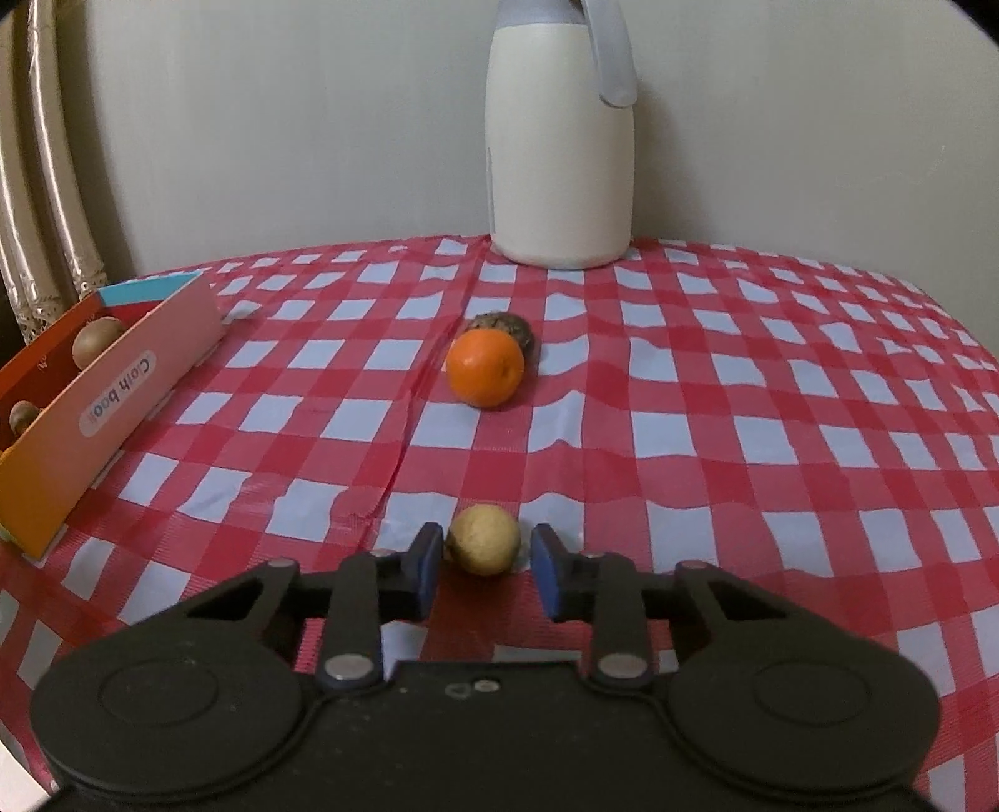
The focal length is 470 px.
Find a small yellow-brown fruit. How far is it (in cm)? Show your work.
Location: (484, 548)
Edge pixels: (478, 576), (489, 503)
Size in pixels = √((489 − 478)² + (576 − 503)²) = 74 px
True size ≈ 2.5 cm
Distance = focal length × true size ÷ size in pixels = 470 × 2.5 ÷ 74 = 15.9 cm
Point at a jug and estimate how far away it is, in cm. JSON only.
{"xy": [560, 137], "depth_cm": 30.0}
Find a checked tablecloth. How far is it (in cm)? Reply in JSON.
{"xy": [749, 437], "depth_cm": 20.7}
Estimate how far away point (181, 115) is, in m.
0.412
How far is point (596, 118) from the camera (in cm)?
28.9
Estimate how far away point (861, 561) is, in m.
0.144
